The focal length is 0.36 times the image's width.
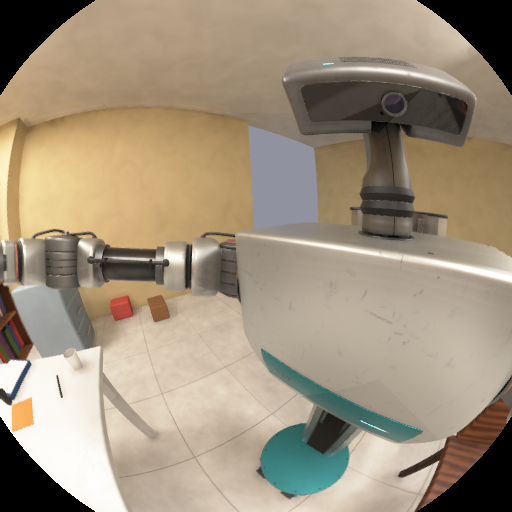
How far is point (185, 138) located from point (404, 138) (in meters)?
4.73

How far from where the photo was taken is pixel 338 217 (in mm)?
4709

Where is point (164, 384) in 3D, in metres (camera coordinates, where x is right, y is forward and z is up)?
(-0.774, 1.134, -1.088)

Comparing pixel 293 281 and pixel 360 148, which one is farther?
pixel 360 148

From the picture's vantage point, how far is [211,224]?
9.867ft

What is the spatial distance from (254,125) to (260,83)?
5.033ft

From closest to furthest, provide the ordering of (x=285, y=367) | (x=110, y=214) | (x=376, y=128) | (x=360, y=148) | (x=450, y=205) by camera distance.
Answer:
(x=376, y=128) → (x=285, y=367) → (x=110, y=214) → (x=450, y=205) → (x=360, y=148)

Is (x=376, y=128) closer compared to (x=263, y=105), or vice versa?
(x=376, y=128)

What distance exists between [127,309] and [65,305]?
1080 millimetres

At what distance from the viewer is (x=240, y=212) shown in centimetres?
332.9

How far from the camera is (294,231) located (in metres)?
0.21

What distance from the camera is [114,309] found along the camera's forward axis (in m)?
1.94

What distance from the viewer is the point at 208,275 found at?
12.14 inches

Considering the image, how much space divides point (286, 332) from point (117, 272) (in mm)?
287

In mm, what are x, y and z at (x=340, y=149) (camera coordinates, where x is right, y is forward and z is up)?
(2345, 4075, 2955)

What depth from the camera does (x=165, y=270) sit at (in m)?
0.28

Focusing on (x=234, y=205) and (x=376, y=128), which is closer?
(x=376, y=128)

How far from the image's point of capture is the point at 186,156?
248.6cm

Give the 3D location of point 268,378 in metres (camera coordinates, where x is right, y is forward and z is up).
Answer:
(0.103, 1.261, -1.007)

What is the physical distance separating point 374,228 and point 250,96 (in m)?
3.18

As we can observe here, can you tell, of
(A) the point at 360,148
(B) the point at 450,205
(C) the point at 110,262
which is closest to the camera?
(C) the point at 110,262

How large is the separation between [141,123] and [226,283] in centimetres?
310.7

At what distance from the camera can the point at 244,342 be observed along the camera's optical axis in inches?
68.45
